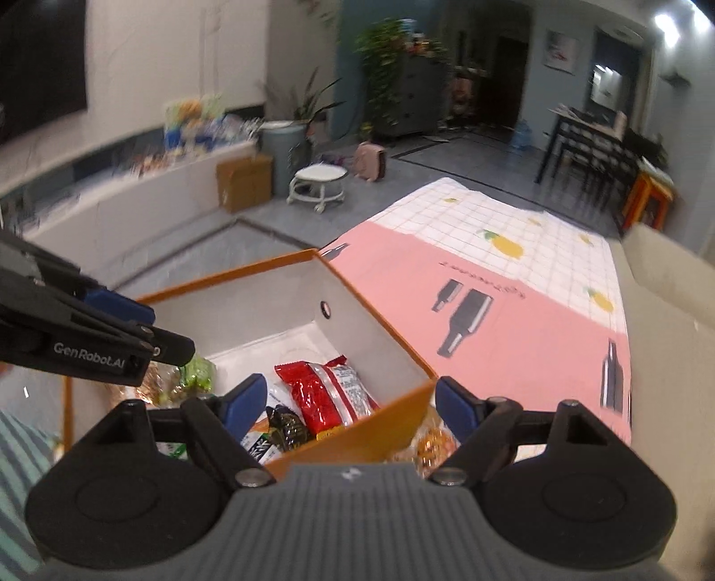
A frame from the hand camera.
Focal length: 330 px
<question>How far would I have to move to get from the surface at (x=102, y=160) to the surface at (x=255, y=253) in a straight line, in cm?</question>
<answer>99.0</answer>
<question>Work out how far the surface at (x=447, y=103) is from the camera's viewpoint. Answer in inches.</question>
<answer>152.6</answer>
